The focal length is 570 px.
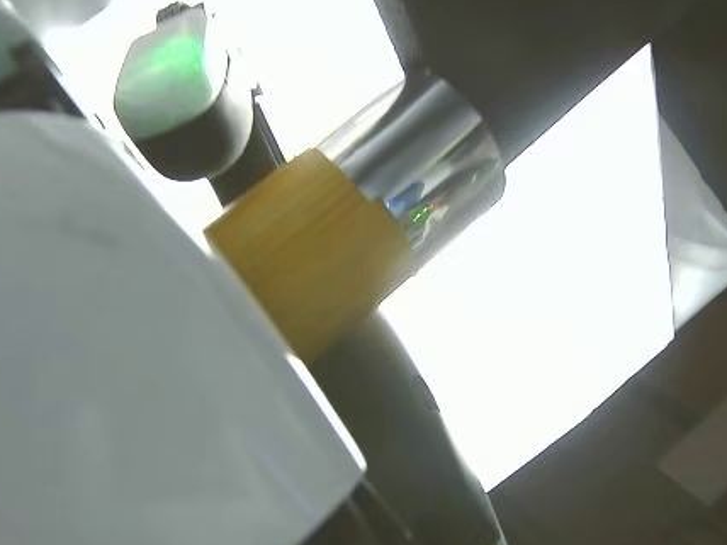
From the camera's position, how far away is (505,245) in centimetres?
54.7

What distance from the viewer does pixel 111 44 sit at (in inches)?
13.06

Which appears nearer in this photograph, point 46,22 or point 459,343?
point 46,22

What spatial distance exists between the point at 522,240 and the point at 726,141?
27.4cm

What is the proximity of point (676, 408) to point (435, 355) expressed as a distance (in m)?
2.044

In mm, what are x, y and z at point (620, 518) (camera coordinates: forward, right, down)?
(2140, 1034, 989)

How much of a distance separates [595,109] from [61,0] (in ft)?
1.412

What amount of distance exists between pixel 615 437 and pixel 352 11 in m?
2.252

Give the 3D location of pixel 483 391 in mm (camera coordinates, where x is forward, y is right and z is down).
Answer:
(628, 136, 135)

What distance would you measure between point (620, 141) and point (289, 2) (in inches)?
13.98

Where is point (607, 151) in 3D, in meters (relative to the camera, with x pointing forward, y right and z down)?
(0.549, 0.238, -0.117)

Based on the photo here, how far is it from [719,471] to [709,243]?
174.2 centimetres

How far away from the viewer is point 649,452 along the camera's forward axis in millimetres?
2165

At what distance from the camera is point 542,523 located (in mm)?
2179

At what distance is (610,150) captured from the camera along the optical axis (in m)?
0.551

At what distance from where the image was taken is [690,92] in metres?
0.575

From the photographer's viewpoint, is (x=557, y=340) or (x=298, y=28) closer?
(x=298, y=28)

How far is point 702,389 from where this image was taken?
7.038 ft

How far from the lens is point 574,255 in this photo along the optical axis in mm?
596

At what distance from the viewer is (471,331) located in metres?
0.578
